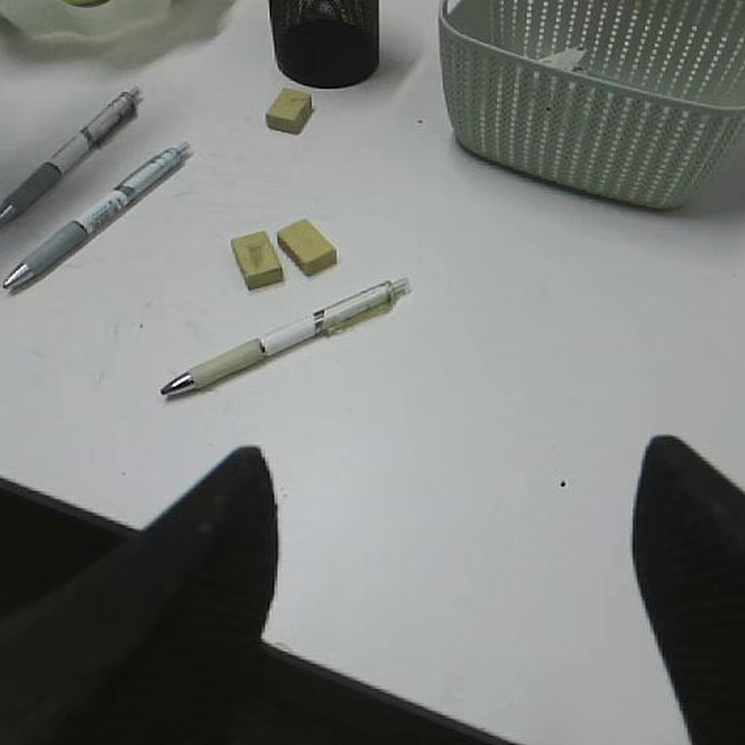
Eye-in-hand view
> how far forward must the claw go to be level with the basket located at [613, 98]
0.356 m.
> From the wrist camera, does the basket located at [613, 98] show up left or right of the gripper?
Right.
